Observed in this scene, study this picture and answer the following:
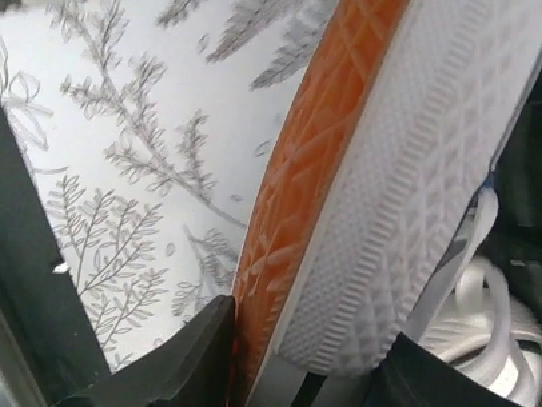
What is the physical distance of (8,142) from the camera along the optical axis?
20.2cm

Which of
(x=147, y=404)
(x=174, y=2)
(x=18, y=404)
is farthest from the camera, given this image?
(x=18, y=404)

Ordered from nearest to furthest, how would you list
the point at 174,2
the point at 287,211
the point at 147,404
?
the point at 147,404 < the point at 287,211 < the point at 174,2

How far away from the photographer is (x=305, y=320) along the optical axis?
0.088 metres

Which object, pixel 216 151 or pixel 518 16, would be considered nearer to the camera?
pixel 518 16

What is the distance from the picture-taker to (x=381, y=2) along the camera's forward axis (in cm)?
8.6

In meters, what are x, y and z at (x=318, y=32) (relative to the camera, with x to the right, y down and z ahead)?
(0.017, -0.060, 0.186)

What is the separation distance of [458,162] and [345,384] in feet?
0.148

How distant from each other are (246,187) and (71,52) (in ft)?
0.249

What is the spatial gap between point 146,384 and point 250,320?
32 millimetres

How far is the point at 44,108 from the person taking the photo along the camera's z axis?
0.615ft

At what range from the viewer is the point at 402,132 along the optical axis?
78 millimetres

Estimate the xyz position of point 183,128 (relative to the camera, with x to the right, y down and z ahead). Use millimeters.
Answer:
(-32, -27, 194)

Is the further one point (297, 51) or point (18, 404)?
point (18, 404)

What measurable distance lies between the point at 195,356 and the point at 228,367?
0.033 metres

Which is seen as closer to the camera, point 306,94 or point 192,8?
point 306,94

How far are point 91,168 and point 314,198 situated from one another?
13.1cm

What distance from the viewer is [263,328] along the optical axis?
0.323 ft

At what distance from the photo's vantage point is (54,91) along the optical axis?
18.6 cm

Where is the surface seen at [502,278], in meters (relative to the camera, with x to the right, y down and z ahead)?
(0.089, 0.029, 0.192)

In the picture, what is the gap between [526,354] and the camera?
192 mm

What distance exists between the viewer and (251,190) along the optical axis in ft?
0.671

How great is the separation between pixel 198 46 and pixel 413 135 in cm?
12.3
